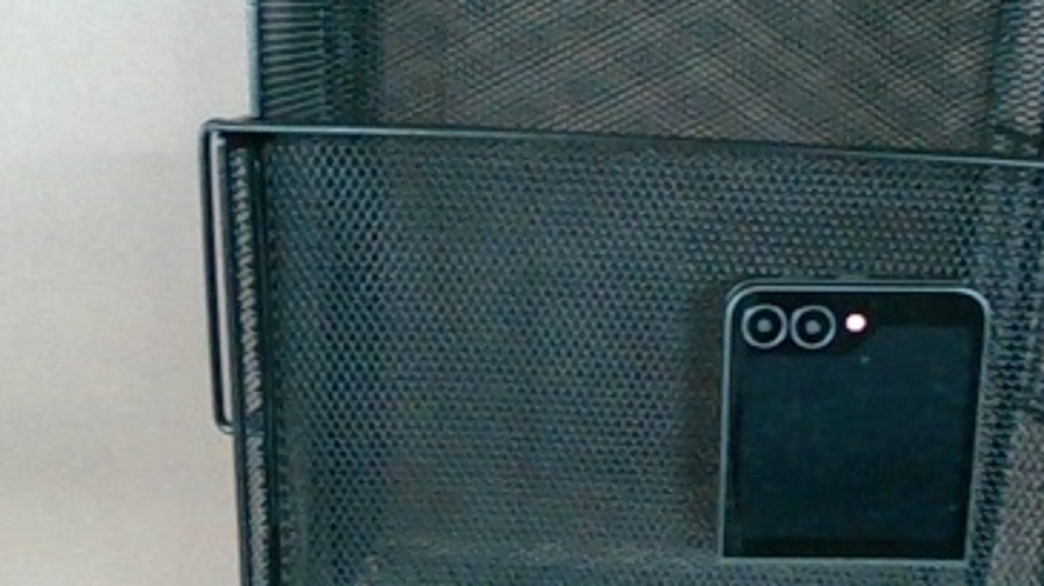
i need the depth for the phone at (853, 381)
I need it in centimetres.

About 30.4cm.

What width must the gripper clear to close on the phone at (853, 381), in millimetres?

The phone at (853, 381): about 70mm.

